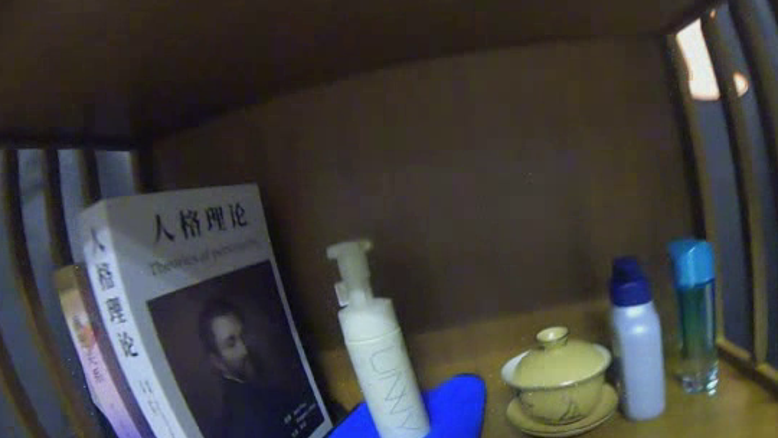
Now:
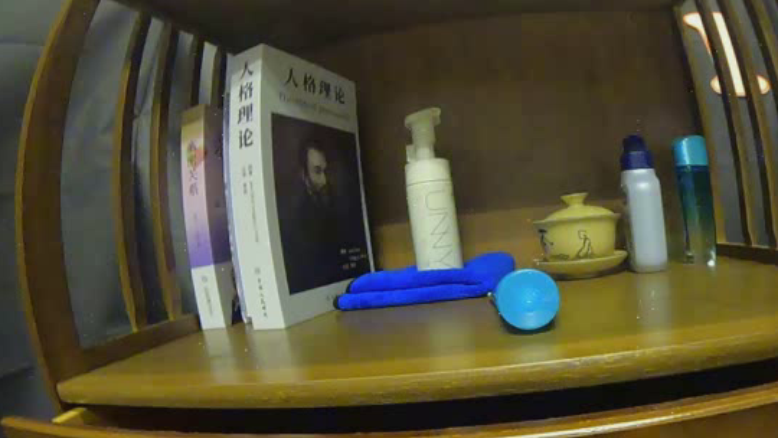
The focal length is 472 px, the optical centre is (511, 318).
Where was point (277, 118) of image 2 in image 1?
[157, 304]
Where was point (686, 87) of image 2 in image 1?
[683, 145]
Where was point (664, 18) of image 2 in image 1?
[654, 46]
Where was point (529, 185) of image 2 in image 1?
[493, 295]
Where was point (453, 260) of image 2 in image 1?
[416, 423]
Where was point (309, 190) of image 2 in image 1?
[226, 374]
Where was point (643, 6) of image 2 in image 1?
[626, 33]
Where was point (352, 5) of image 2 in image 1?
[233, 76]
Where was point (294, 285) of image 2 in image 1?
out of view
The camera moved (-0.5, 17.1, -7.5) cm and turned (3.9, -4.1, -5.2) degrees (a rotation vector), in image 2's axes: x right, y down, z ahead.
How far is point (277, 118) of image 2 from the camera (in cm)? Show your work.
Same point in image 1: (157, 304)
Lens distortion: too large to triangulate
Depth by eye ≈ 31.4 cm
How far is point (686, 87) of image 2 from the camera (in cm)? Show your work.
Same point in image 1: (683, 145)
Lens distortion: too large to triangulate
Depth by eye ≈ 47.3 cm
